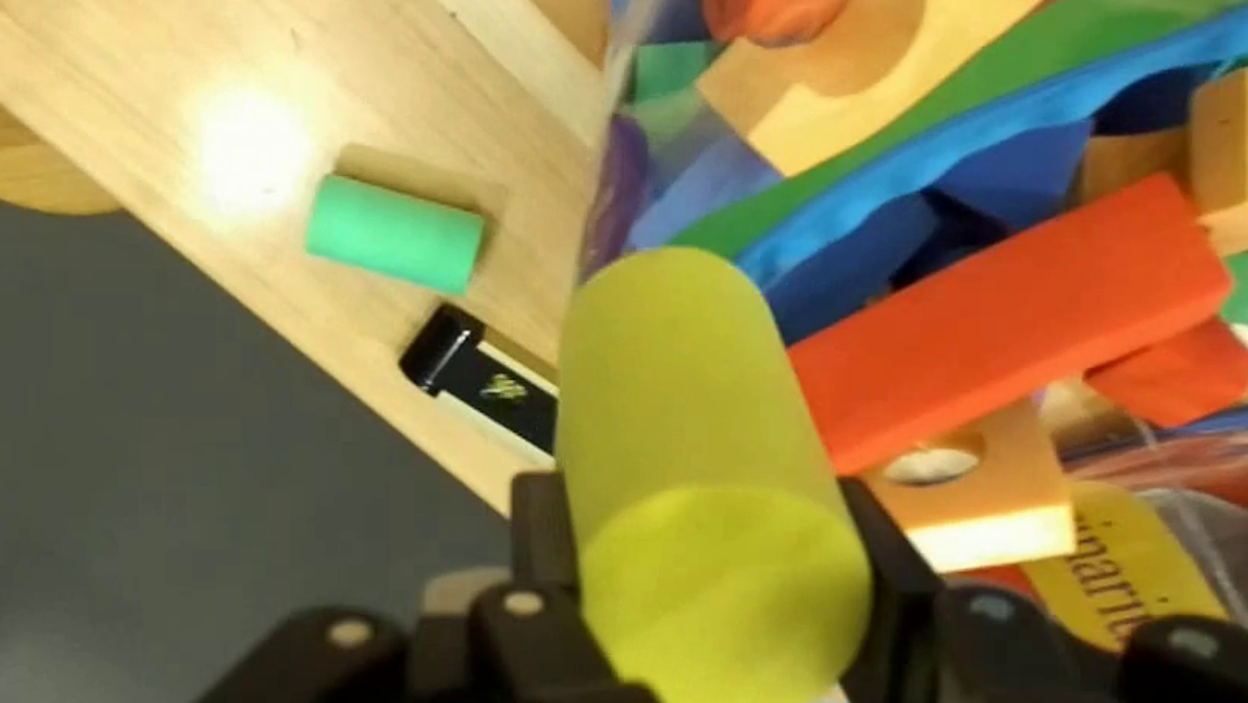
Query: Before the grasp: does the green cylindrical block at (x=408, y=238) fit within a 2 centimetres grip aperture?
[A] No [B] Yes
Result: [A]
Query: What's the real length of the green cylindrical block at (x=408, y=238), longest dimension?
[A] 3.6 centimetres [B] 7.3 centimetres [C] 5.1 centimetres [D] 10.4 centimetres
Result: [B]
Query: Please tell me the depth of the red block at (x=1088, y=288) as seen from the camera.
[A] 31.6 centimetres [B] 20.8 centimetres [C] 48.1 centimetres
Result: [A]
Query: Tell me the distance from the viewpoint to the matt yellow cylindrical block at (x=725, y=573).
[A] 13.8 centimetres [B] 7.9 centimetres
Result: [A]
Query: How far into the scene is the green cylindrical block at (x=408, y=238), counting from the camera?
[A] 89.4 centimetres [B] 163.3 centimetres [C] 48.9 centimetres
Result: [C]
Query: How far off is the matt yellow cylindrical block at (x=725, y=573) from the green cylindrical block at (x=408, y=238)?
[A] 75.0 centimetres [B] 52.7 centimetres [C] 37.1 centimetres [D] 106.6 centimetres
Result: [C]
